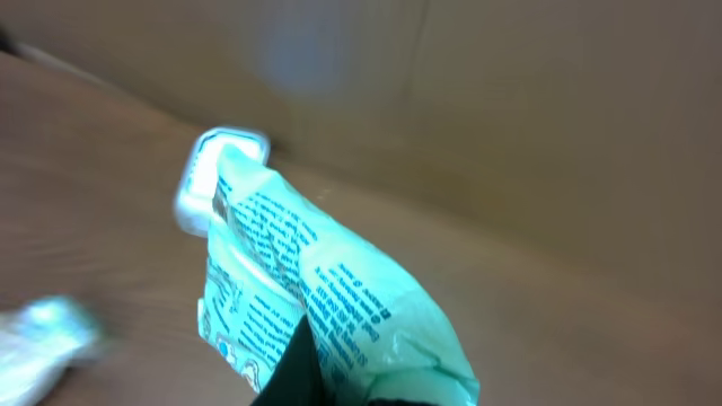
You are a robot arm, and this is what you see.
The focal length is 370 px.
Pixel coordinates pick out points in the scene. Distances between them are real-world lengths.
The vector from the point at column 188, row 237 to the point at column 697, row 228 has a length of 61.5 centimetres.
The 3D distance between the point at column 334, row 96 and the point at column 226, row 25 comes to 15.8 centimetres.
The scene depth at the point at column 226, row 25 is 44.9 centimetres.
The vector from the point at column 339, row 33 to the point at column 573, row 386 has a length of 46.3 centimetres.
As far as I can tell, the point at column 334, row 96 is 46.3 centimetres from the camera.
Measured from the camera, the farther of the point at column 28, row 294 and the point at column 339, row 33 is the point at column 28, row 294.
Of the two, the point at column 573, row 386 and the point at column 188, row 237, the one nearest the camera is the point at column 573, row 386.
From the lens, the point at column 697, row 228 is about 40.3 centimetres away.
